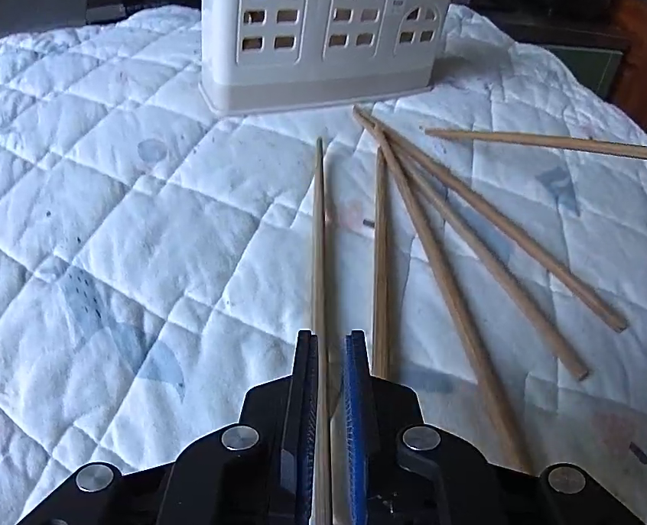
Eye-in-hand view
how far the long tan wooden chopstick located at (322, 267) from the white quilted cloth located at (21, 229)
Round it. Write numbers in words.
seventeen centimetres

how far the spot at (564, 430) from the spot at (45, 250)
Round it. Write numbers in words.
twenty-six centimetres

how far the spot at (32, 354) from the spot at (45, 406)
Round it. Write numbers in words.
three centimetres

